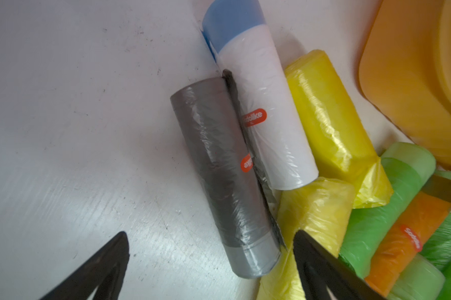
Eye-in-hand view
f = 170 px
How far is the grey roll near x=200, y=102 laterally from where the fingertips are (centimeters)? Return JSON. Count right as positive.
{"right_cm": -0.6}
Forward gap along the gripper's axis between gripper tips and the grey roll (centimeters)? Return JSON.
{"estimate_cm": 5.5}
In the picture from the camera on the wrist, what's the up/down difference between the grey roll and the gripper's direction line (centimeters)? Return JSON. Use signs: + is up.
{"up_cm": 6.0}
